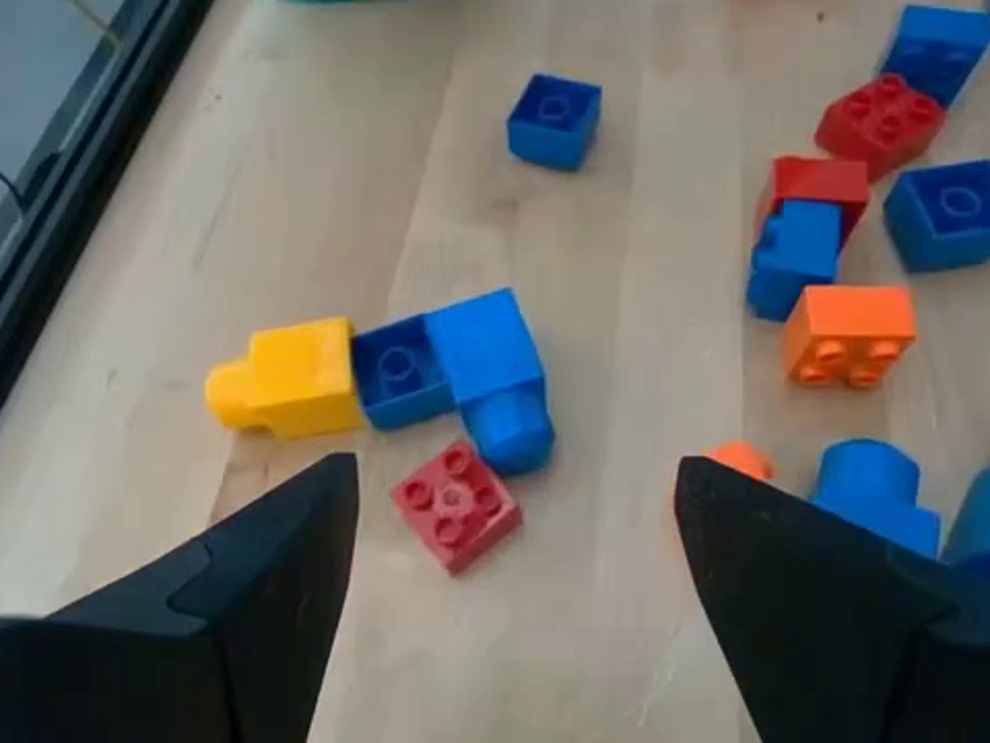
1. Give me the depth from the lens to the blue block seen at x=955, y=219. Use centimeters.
Depth: 23.7 centimeters.
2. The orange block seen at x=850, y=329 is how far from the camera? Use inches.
It's about 8.4 inches away.
